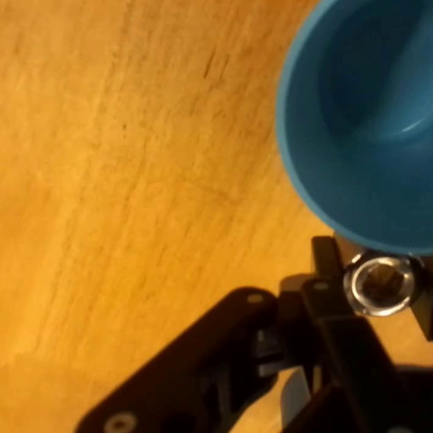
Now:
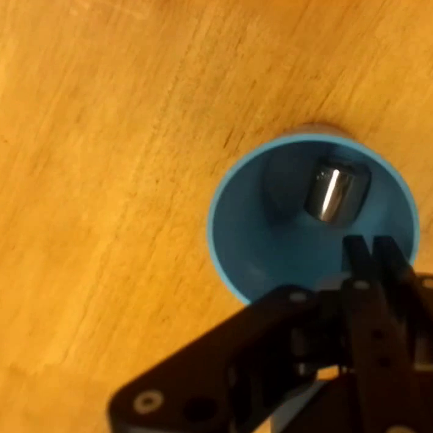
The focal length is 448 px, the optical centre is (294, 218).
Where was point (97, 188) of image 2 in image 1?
[51, 139]
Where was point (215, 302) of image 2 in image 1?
[208, 271]
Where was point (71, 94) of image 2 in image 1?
[3, 17]
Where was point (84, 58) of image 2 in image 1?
out of view
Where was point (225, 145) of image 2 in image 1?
[205, 74]
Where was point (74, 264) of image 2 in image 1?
[35, 235]
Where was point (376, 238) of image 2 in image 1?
moved
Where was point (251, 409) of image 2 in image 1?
on the gripper
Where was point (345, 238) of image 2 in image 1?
moved
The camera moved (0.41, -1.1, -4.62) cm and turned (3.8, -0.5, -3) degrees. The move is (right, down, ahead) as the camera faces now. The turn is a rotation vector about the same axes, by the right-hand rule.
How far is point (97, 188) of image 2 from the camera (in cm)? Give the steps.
Same point in image 1: (51, 139)
Lens distortion: small
With the camera's turn undone = (51, 139) rotated by (-3.8, 0.5, 3) degrees = (62, 157)
Shift in x = 62 - 97 = -35 px
Pixels from centre = 62 - 294 = -232 px
Depth = (focal length * move right - pixels from centre * move ahead) / shift = (448 * 0.41 - (-232) * (-4.62)) / (-35) = (183.68 - 1071.84) / (-35) = -888.16 / (-35) = 25.4 cm
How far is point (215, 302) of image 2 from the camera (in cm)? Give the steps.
Same point in image 1: (208, 271)
Lens distortion: small
With the camera's turn undone = (208, 271) rotated by (-3.8, 0.5, 3) degrees = (208, 297)
Shift in x = 208 - 215 = -7 px, too small to triangulate
Depth: about 27.8 cm
